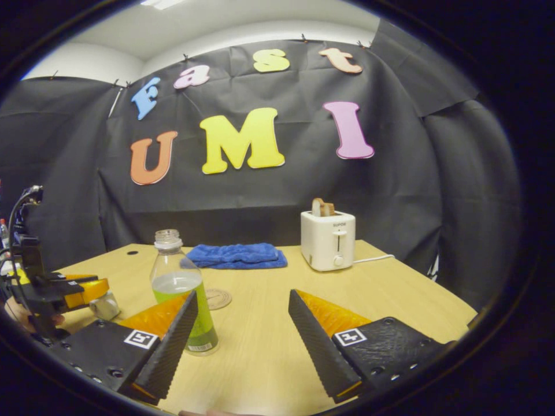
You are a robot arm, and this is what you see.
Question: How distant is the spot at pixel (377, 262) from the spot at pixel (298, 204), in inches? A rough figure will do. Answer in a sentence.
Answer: The spot at pixel (377, 262) lies at a distance from the spot at pixel (298, 204) of about 15 in.

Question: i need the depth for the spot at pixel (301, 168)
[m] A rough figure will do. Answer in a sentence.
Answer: From the lens, the spot at pixel (301, 168) is about 0.70 m away.

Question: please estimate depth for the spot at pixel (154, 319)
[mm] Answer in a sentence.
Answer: The distance between the lens and the spot at pixel (154, 319) is 76 mm.

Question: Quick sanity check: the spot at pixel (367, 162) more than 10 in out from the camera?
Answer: Yes

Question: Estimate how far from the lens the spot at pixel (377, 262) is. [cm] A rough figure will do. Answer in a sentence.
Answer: The spot at pixel (377, 262) sits 48 cm from the camera.

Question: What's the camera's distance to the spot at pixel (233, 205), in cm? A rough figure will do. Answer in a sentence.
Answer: The camera is separated from the spot at pixel (233, 205) by 72 cm.

